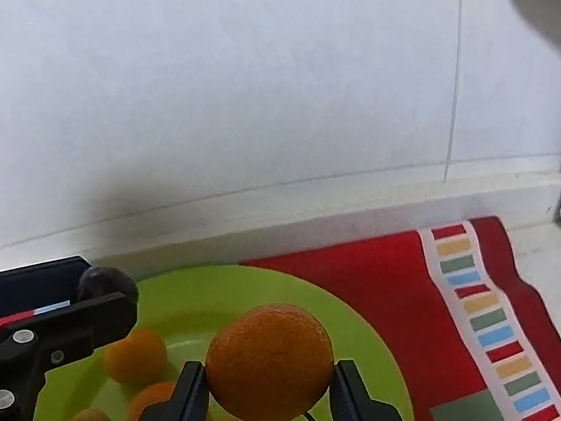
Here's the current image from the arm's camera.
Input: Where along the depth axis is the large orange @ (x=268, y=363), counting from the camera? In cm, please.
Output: 9.9cm
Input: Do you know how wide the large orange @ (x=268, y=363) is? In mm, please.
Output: 37mm
